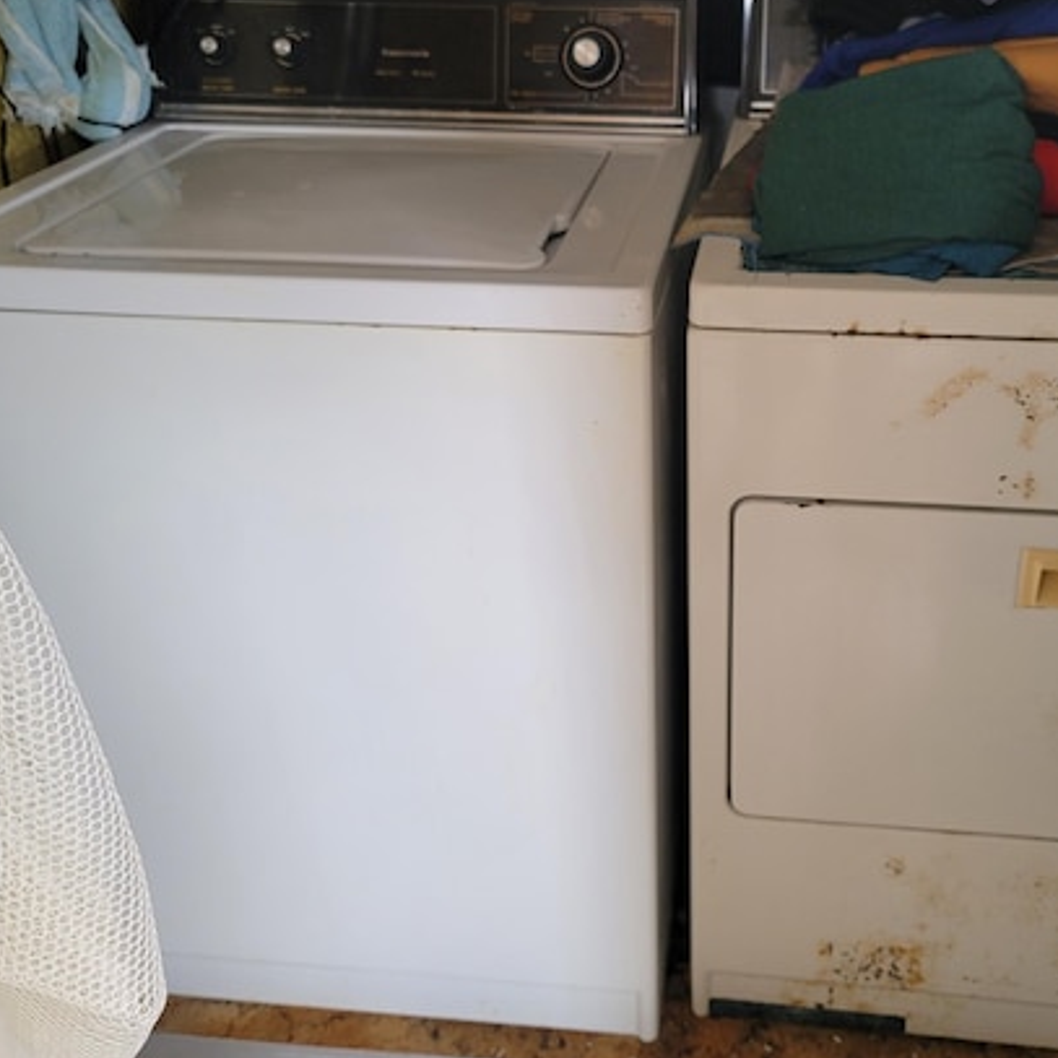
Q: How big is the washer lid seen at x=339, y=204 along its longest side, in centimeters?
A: 60.1 centimeters.
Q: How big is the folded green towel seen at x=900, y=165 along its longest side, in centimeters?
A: 26.9 centimeters.
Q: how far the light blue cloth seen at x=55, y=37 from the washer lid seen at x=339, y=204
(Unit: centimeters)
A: 44.8 centimeters
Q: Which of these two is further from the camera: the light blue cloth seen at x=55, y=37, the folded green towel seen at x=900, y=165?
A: It would be the light blue cloth.
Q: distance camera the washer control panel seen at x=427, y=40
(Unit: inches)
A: About 88.8 inches.
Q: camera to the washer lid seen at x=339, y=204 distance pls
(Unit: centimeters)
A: Roughly 198.4 centimeters.
